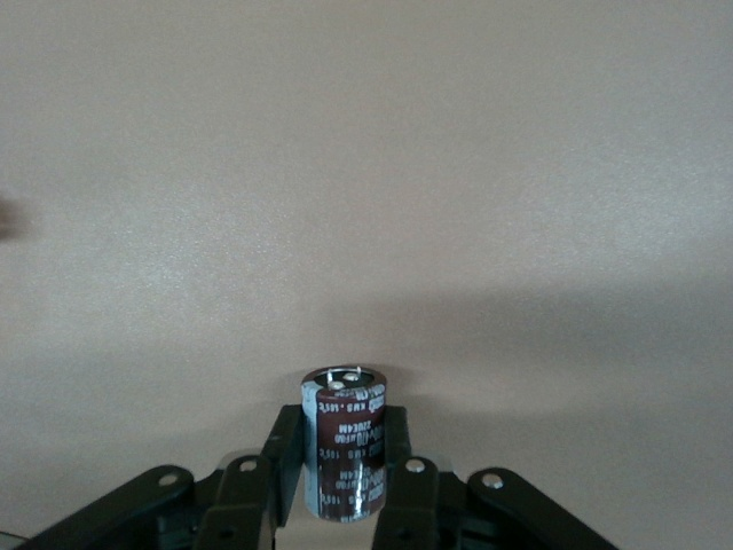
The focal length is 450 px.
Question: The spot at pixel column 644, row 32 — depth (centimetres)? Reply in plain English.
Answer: I'd say 18.5 cm.

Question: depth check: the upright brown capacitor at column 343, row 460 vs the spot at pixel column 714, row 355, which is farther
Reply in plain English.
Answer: Farther: the spot at pixel column 714, row 355

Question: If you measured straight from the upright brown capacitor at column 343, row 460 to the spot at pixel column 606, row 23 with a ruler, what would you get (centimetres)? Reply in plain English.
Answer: roughly 20.3 cm

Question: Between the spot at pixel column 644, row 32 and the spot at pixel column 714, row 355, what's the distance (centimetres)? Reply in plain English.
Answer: Estimated: 13.8 cm.

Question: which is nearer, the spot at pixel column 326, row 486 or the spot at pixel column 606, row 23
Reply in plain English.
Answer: The spot at pixel column 326, row 486 is in front.

